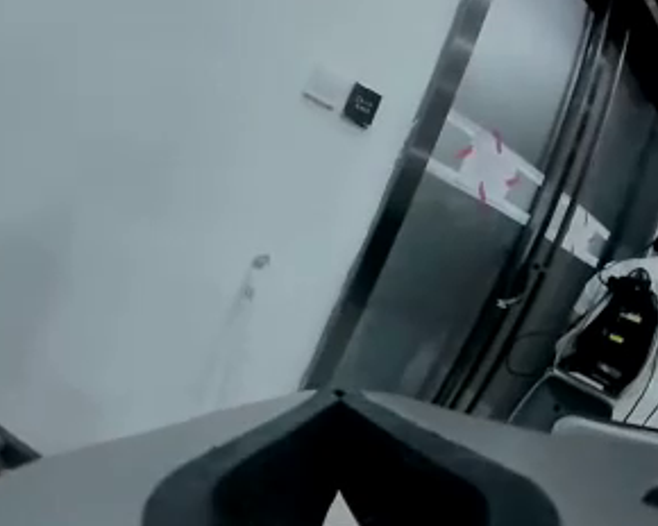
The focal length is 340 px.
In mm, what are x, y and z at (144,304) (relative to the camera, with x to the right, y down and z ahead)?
(-448, 106, 777)

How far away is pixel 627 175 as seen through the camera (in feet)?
6.264

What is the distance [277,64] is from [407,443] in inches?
31.68

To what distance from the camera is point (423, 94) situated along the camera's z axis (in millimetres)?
860

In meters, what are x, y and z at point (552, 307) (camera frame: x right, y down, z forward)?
(1.432, 0.301, 1.975)

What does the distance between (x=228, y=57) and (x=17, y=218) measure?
58.5 centimetres

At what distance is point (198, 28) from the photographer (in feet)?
1.995

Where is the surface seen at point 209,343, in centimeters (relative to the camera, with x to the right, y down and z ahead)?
(-31.6, 21.7, 88.1)

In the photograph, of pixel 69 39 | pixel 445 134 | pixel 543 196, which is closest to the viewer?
pixel 69 39

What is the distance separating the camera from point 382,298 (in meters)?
1.318

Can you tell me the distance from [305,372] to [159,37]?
3.171ft

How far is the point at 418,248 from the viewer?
130.6 cm

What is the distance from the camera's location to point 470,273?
1501 millimetres

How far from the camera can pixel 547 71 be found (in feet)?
4.190

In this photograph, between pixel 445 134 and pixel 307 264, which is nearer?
pixel 307 264

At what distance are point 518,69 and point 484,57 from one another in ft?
0.740

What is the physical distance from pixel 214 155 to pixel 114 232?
0.934ft

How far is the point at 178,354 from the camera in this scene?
2.813 feet

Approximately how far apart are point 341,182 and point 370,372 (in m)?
0.920

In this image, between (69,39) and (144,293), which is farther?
(144,293)

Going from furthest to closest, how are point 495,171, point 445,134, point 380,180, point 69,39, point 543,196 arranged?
point 543,196, point 495,171, point 445,134, point 380,180, point 69,39

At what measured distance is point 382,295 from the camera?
1.313 metres

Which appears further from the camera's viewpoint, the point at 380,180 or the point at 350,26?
the point at 380,180
